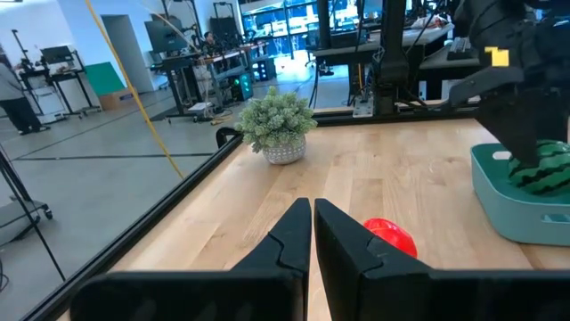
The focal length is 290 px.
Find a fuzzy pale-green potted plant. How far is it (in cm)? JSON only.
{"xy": [276, 123], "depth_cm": 52.0}
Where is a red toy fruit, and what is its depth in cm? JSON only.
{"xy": [380, 226], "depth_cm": 30.8}
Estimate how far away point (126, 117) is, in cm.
524.6
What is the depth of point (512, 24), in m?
0.30
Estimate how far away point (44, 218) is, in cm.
231.3
